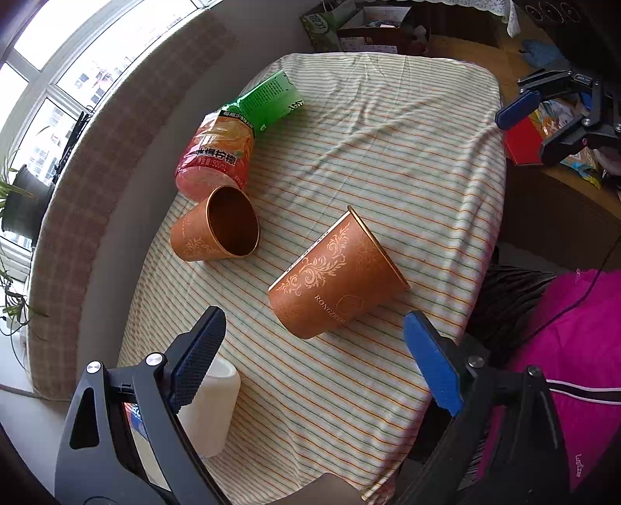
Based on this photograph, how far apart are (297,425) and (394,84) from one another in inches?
15.62

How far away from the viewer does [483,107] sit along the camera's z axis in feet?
0.629

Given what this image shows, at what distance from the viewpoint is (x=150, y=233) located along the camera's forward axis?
39.6cm

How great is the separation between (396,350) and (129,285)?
480 millimetres

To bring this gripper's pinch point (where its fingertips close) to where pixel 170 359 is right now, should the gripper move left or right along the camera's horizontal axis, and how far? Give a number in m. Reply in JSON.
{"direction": "left", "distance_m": 0.051}

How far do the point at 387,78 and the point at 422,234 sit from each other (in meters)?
0.229

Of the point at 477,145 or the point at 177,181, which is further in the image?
the point at 177,181

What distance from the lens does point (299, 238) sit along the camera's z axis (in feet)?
0.747

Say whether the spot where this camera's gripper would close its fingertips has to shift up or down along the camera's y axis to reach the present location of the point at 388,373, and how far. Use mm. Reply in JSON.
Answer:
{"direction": "down", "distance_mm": 63}

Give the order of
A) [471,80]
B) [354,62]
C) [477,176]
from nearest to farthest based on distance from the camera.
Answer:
[477,176] < [471,80] < [354,62]

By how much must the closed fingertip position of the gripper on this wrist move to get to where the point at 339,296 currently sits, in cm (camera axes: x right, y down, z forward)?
(1.7, -0.6, 1.2)

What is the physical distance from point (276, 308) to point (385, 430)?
0.133 meters

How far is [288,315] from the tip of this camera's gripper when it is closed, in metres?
0.031

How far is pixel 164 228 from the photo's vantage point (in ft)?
1.046

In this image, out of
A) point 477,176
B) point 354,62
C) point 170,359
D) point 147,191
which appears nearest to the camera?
point 170,359

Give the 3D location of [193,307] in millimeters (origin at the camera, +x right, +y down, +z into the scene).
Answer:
(-139, 70, 250)

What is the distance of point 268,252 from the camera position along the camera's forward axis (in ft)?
0.772

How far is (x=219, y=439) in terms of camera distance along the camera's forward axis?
155mm

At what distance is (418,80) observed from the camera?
0.234 m

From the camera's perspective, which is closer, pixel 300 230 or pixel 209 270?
pixel 300 230

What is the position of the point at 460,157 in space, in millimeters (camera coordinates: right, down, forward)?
(145, -88, 189)

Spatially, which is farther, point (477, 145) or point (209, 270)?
point (209, 270)

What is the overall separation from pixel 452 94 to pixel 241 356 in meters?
0.379

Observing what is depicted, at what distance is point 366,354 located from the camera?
0.173 metres

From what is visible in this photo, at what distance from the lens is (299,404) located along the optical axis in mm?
176

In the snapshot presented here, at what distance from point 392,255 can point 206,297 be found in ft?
0.655

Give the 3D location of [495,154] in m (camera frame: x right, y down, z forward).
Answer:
(0.187, -0.096, 0.176)
